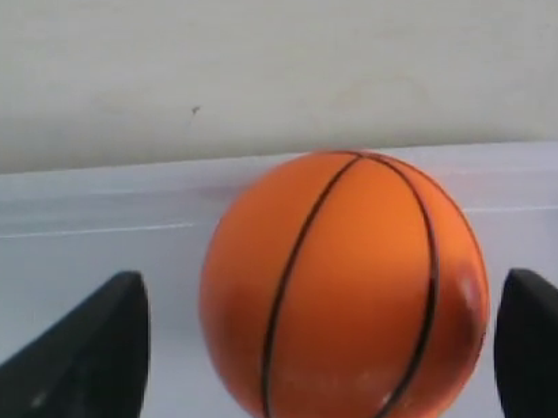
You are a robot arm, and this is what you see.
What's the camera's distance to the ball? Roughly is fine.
11 cm
